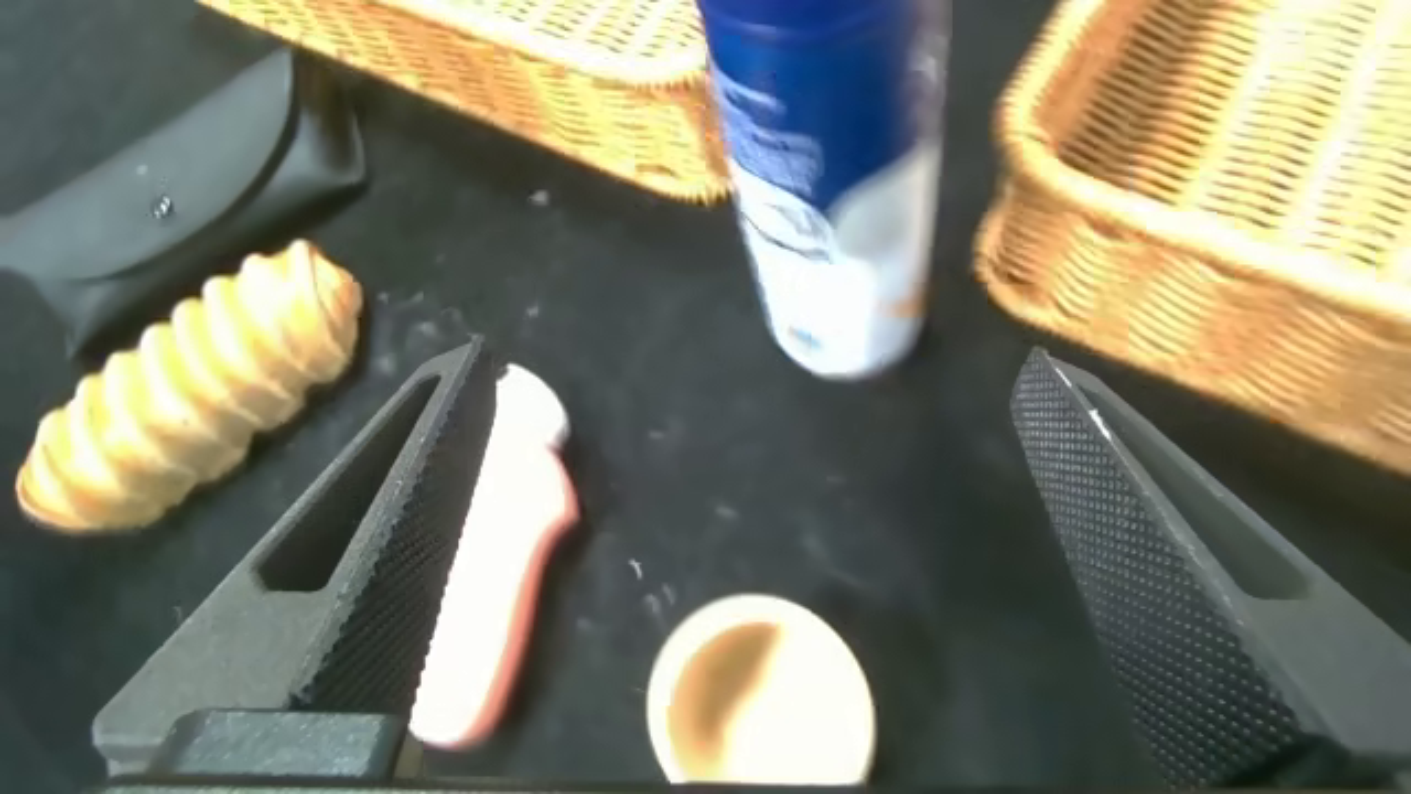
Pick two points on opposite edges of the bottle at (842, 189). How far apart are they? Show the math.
True size ~ 4.8 cm
Edges: (735, 189), (935, 189)
Size in pixels = 935 - 735 = 200 px
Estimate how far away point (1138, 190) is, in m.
0.243
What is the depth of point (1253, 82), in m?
0.248
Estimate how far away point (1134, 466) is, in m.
0.094
